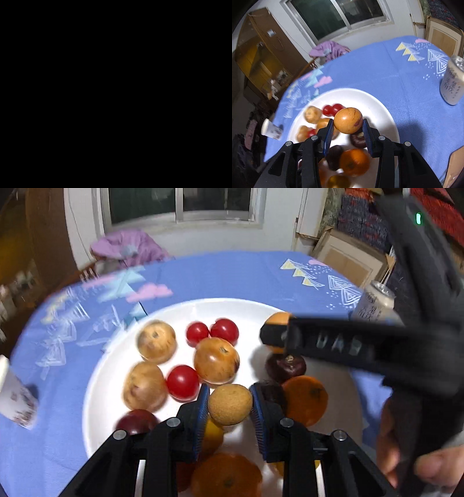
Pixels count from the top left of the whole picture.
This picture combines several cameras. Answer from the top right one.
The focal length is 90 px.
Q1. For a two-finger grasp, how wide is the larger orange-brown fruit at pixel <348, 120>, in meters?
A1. I'd say 0.039 meters.

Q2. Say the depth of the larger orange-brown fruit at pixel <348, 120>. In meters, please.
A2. Approximately 0.108 meters.

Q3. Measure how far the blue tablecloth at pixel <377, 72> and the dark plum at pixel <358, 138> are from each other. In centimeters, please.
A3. That's roughly 18.8 centimeters.

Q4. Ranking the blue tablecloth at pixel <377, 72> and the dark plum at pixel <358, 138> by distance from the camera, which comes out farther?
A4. That would be the blue tablecloth.

